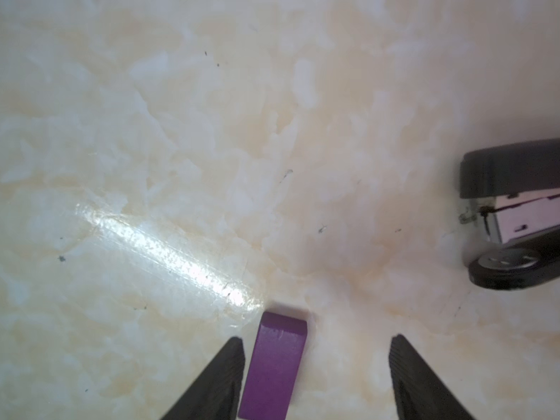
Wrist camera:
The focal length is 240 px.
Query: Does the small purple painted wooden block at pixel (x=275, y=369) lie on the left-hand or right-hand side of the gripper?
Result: left
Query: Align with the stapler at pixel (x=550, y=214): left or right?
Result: right
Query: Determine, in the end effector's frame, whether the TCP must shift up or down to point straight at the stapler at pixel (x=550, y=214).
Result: up
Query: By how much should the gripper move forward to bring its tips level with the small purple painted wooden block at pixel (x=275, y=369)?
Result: roughly 1.0 inches
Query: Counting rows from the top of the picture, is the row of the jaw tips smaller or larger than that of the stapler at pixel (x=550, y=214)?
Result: larger
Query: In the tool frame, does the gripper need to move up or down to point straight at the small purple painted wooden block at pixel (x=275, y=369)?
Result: down
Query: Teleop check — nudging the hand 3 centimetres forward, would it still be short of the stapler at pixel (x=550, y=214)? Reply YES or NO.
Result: YES
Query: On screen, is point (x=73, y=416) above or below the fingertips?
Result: below
